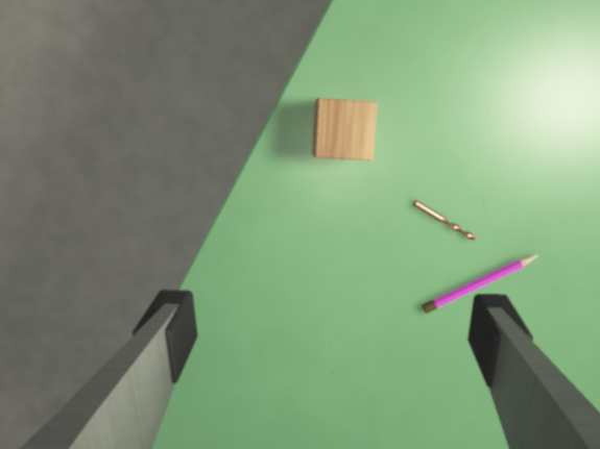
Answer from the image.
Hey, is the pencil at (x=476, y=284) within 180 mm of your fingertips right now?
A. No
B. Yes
A
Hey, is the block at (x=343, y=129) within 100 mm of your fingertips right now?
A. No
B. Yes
A
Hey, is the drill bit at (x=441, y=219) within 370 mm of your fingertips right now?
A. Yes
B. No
A
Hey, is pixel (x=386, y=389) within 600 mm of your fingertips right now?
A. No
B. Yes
B
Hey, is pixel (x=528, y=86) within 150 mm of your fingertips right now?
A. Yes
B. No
B
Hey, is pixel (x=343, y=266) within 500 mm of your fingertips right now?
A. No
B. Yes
B
